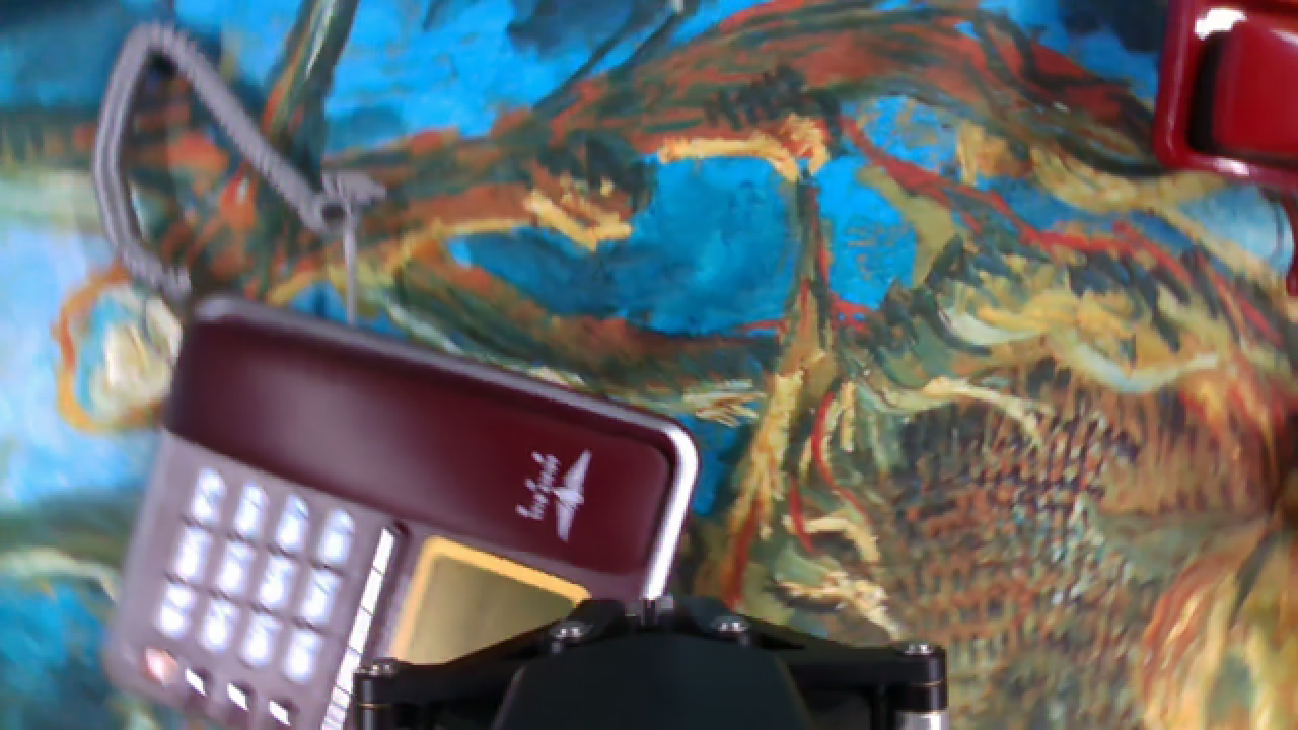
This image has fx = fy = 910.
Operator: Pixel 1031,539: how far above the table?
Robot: approximately 0 millimetres
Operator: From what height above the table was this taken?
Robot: approximately 394 millimetres
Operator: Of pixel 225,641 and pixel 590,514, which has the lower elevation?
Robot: pixel 225,641
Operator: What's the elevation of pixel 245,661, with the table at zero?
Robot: approximately 39 millimetres
